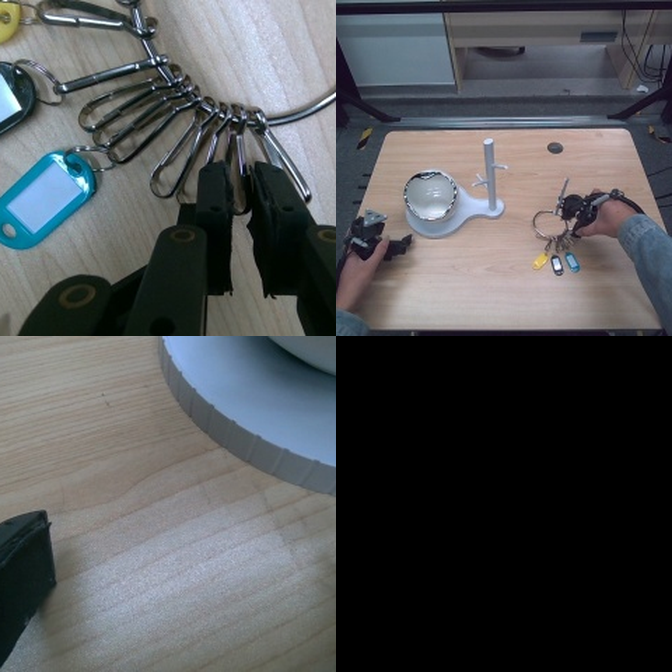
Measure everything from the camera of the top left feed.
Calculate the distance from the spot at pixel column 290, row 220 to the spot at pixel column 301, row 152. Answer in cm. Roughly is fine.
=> 5 cm
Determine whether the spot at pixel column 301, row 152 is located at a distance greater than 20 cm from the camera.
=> no
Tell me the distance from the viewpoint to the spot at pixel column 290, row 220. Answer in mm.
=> 69 mm
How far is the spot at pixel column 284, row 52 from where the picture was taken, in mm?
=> 99 mm
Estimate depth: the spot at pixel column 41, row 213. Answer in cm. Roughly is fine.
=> 12 cm
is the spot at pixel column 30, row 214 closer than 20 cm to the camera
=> yes
